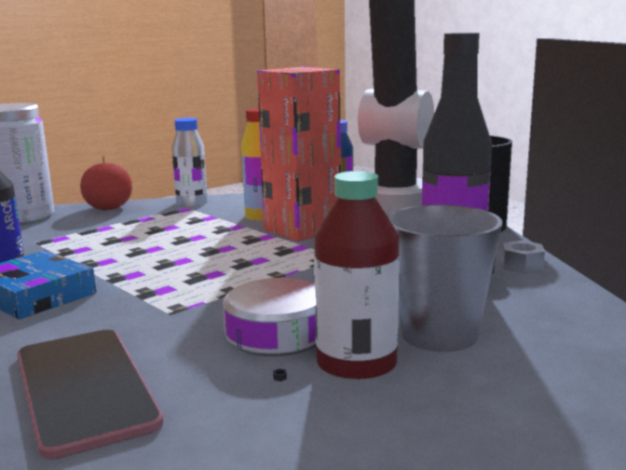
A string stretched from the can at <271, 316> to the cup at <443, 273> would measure 13.2 cm.
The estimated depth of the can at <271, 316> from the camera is 53.2 cm.
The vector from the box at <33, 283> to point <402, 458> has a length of 37.9 cm.
